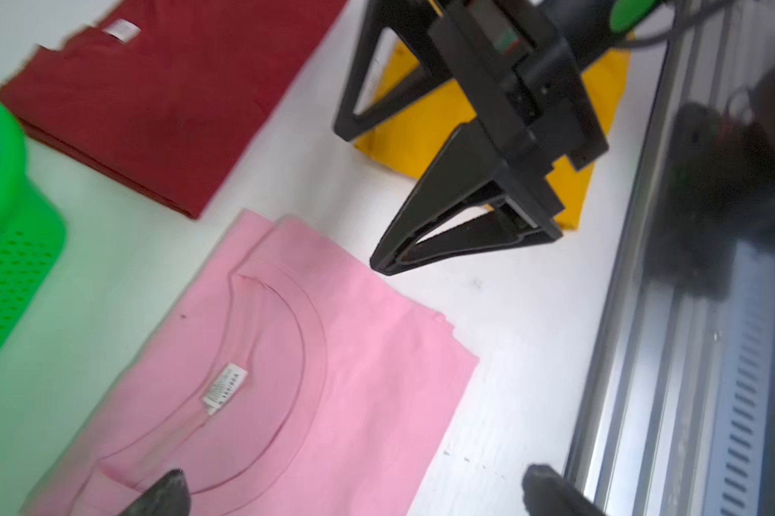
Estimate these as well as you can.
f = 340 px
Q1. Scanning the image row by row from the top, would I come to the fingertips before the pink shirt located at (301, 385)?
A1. No.

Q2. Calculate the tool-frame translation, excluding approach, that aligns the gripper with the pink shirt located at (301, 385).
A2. Move 46 millimetres left and 95 millimetres down.

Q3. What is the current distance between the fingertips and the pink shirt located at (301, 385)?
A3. Looks like 178 millimetres.

